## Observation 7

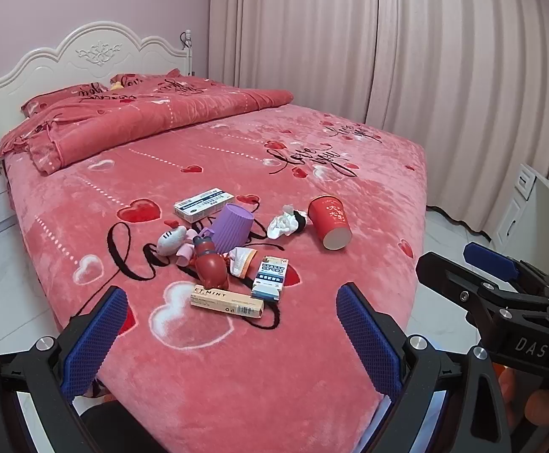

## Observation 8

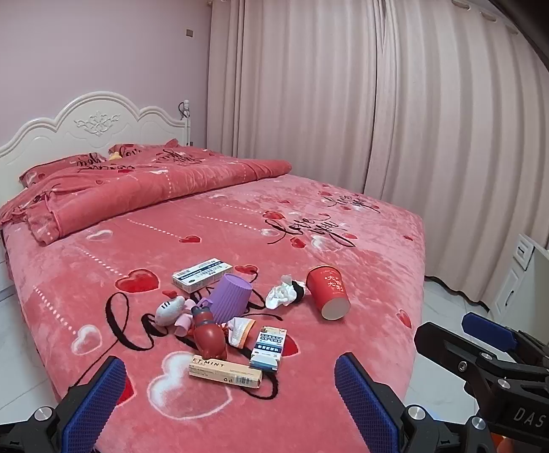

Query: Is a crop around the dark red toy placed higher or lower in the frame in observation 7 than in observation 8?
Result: Higher.
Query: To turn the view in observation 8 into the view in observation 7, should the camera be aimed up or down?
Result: Down.
